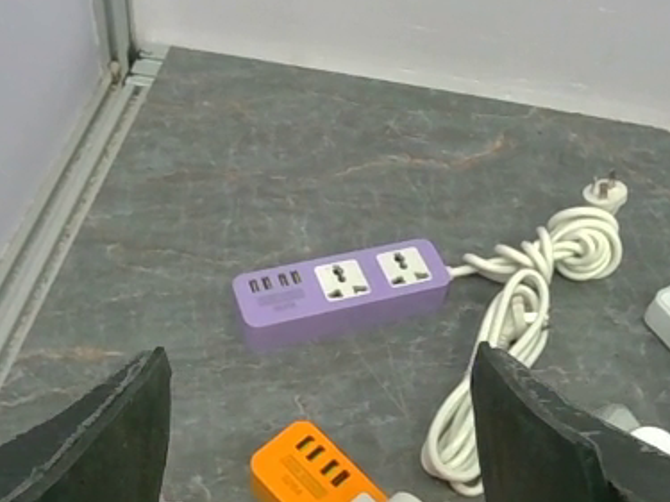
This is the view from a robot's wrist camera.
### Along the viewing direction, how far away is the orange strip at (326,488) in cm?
45.2

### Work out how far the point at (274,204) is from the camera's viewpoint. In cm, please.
65.2

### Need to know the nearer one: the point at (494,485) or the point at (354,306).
point at (494,485)

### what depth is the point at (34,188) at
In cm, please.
67.4

